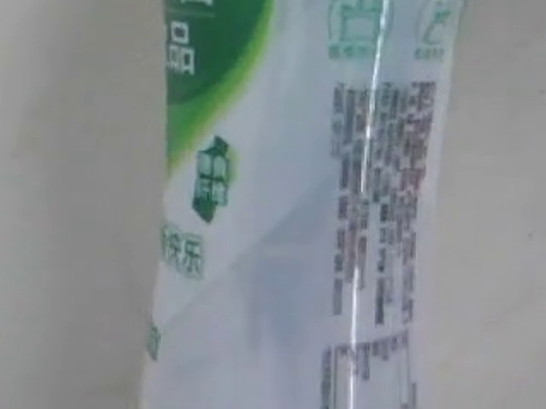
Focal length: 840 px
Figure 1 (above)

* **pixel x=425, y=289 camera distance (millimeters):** 217
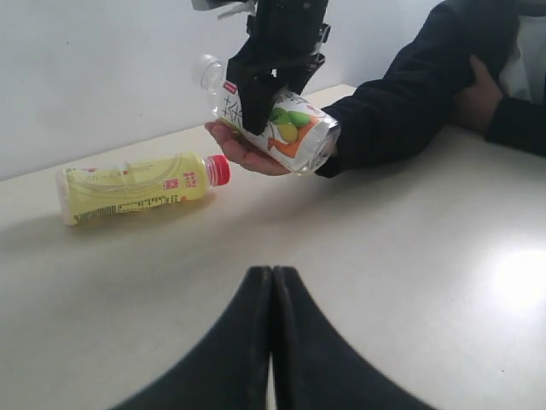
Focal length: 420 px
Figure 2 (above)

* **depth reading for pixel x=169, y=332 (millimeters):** 366
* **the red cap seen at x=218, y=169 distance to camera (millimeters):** 538
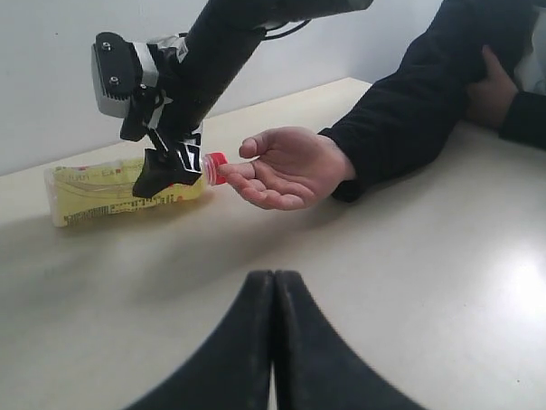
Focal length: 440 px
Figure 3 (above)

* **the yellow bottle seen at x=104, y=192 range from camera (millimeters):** 474
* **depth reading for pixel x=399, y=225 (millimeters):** 526
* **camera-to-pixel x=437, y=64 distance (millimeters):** 694
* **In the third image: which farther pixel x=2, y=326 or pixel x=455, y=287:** pixel x=455, y=287
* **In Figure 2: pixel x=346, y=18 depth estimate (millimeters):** 906
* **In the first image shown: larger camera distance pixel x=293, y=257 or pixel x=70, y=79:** pixel x=70, y=79
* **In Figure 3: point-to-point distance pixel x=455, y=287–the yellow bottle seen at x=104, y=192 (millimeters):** 371
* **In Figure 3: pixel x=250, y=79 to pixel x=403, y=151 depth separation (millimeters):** 211
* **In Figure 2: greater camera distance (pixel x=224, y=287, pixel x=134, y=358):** pixel x=224, y=287
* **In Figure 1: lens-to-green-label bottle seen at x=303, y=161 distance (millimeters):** 147
